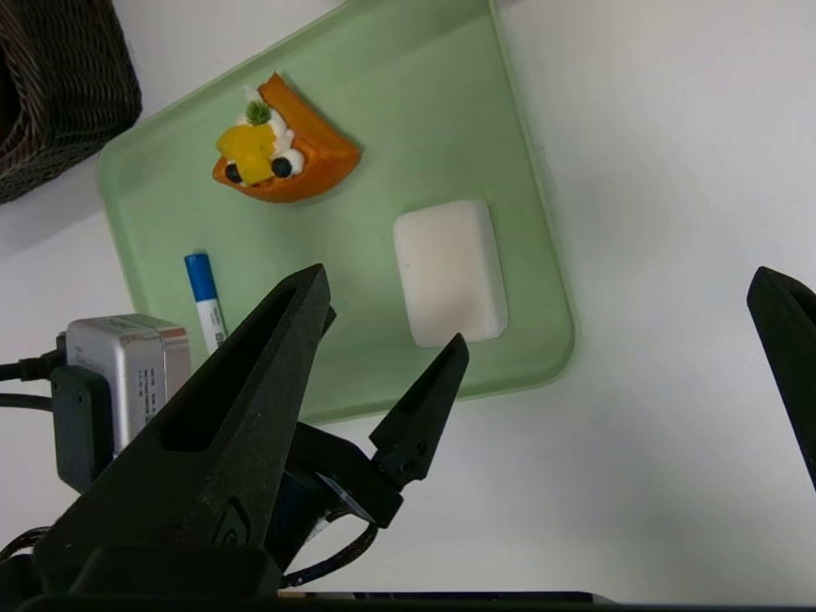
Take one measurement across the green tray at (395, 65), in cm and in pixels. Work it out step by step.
Real span ~ 27.3 cm
Opposite edges: (283, 39), (376, 411)
Apparent span = sqrt((376 - 283)**2 + (411 - 39)**2) = 383 px
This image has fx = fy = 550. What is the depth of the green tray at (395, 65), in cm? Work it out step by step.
Distance = focal length * real span / apparent span = 550 * 27.3 / 383 = 39.2 cm
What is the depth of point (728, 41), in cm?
28.5
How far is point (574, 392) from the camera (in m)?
0.344
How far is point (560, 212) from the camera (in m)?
0.332
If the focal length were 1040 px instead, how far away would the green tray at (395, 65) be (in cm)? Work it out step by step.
Distance = focal length * real span / apparent span = 1040 * 27.3 / 383 = 74.1 cm
